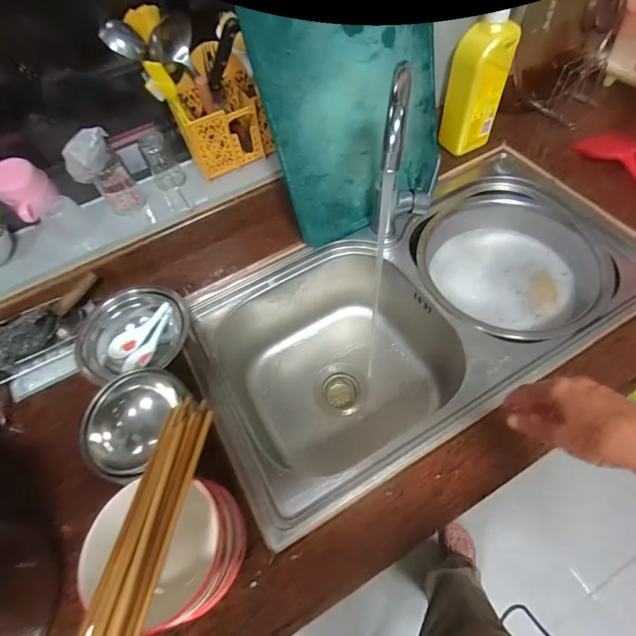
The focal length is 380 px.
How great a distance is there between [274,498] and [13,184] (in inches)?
24.97

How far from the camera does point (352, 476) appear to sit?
511 millimetres

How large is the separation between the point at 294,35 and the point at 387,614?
134.8 centimetres

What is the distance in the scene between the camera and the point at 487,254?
2.552 ft

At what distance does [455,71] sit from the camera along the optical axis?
694 millimetres

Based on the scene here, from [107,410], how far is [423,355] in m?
0.567

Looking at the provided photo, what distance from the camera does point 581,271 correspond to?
0.713 metres

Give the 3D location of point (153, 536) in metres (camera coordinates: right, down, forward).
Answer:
(-0.146, 0.195, 0.343)

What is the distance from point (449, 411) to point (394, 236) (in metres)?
0.342

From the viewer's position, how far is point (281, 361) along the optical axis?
840 mm

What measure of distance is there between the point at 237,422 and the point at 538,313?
55.5 centimetres

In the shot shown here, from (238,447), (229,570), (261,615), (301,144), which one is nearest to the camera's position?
(229,570)

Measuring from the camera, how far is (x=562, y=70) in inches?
31.43

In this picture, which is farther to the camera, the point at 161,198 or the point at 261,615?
the point at 161,198

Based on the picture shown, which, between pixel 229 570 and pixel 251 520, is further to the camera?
pixel 251 520

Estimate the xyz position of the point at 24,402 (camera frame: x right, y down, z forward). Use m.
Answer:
(-0.453, 0.131, 0.595)

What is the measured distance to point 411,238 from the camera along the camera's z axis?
0.740m

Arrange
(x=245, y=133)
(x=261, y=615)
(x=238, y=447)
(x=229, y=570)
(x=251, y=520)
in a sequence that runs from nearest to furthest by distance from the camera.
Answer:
(x=229, y=570)
(x=261, y=615)
(x=251, y=520)
(x=238, y=447)
(x=245, y=133)

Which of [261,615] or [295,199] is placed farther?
[295,199]

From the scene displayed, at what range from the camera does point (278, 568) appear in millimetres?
455

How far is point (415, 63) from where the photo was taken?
617mm

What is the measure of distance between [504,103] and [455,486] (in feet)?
2.808

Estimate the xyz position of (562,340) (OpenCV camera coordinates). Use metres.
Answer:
(0.378, 0.035, 0.594)
